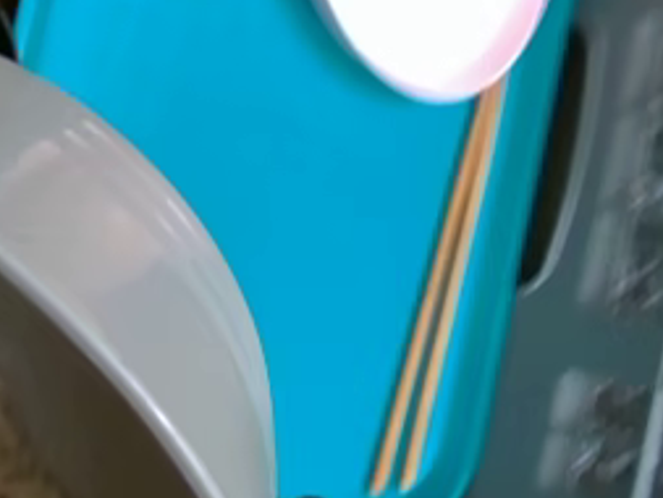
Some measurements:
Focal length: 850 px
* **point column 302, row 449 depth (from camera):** 38.4 cm
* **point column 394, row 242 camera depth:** 41.1 cm
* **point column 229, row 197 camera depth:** 33.3 cm
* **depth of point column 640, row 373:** 42.4 cm
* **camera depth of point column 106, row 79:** 28.7 cm
